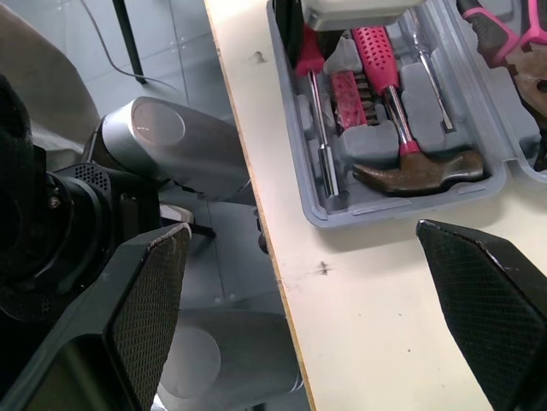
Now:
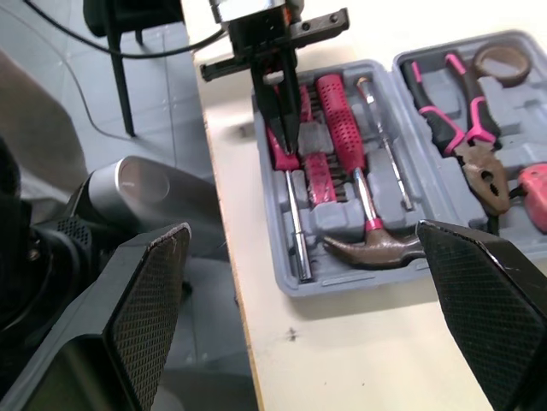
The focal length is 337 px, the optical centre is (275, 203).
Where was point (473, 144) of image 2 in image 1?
[529, 49]
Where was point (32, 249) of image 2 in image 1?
[51, 196]
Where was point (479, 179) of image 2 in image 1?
[535, 90]
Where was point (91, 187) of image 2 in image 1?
[104, 132]
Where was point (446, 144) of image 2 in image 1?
[495, 51]
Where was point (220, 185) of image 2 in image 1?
[239, 117]
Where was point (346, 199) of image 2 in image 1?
[378, 122]
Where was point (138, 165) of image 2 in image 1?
[150, 107]
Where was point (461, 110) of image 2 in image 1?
[514, 11]
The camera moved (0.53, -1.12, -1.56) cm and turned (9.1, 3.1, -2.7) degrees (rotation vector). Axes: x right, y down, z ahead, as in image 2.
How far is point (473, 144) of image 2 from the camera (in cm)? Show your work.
Match in image 1: (529, 49)
Lens distortion: small
Corrected for the turn = (529, 49) rotated by (-9.1, -3.1, 2.7) degrees = (494, 125)
Shift in x = 494 - 473 = 21 px
Pixels from centre = 494 - 275 = 219 px
Depth = (focal length × move right - pixels from centre × move ahead) / shift = (337 × 0.53 - 219 × (-1.56)) / 21 = (178.61 - (-341.64)) / 21 = 520.25 / 21 = 24.8 cm
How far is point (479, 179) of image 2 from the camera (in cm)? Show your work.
Match in image 1: (535, 90)
Lens distortion: small
Corrected for the turn = (535, 90) rotated by (-9.1, -3.1, 2.7) degrees = (502, 161)
Shift in x = 502 - 479 = 23 px
Pixels from centre = 502 - 275 = 227 px
Depth = (focal length × move right - pixels from centre × move ahead) / shift = (337 × 0.53 - 227 × (-1.56)) / 23 = (178.61 - (-354.12)) / 23 = 532.73 / 23 = 23.2 cm
